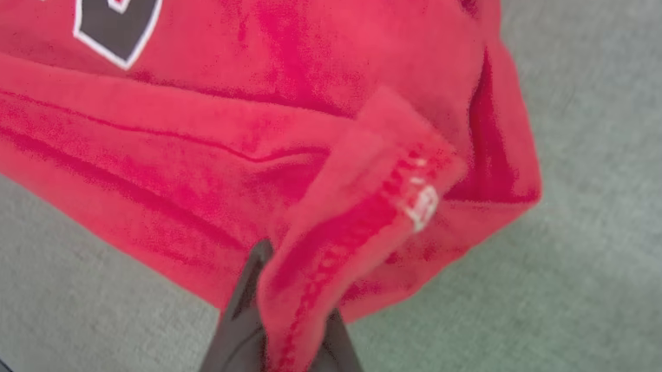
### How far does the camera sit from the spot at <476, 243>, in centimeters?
Approximately 12.7cm.

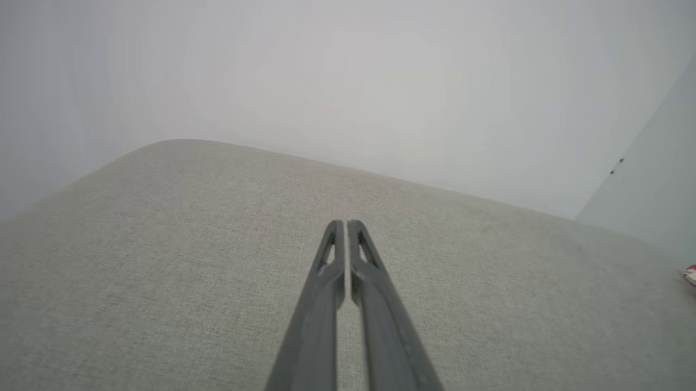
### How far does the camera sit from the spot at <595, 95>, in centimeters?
Approximately 57.4cm.

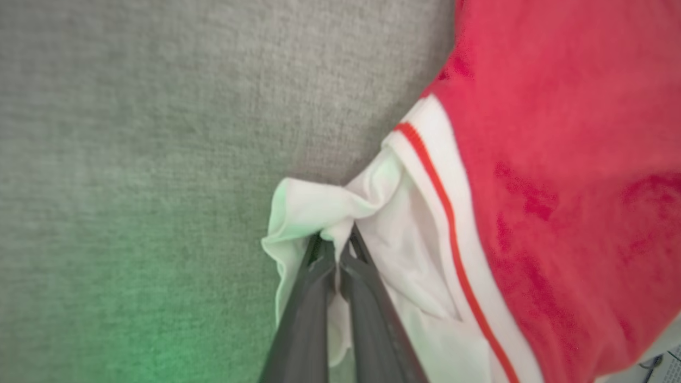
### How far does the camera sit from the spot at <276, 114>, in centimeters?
Approximately 7.1cm.

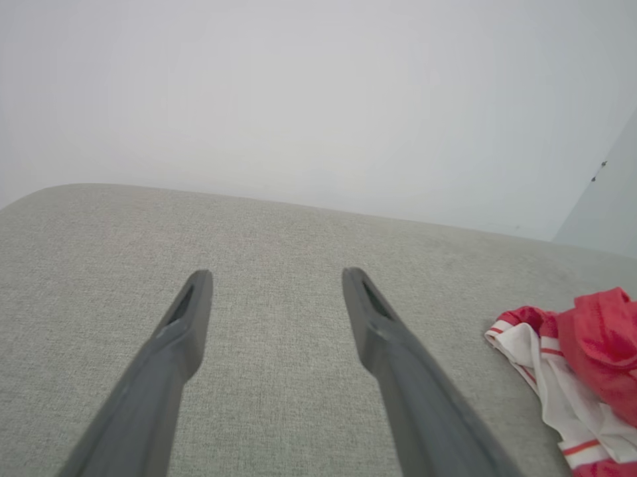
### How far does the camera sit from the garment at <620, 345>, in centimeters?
Approximately 21.3cm.

